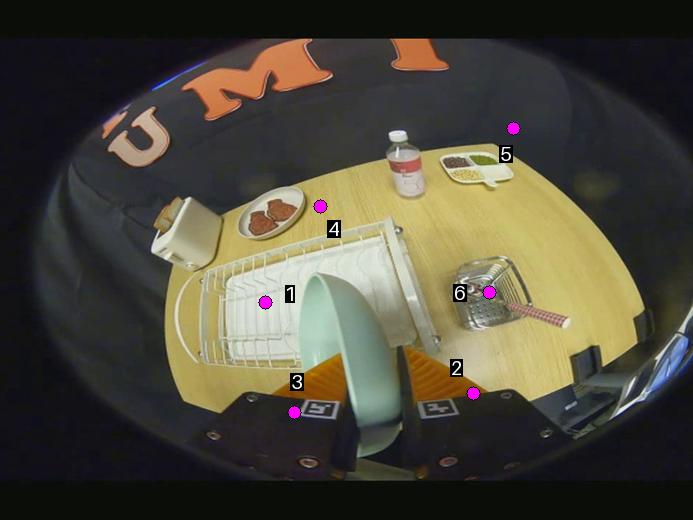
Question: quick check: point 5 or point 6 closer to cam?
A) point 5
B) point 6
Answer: B)

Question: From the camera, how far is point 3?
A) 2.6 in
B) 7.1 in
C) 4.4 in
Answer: A)

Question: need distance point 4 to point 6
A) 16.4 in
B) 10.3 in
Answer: A)

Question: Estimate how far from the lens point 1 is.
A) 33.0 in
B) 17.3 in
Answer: B)

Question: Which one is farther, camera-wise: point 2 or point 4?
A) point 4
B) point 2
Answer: A)

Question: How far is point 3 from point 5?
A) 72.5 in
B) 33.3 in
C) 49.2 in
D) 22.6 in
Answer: B)

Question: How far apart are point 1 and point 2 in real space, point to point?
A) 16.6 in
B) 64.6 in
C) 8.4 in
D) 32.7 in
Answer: A)

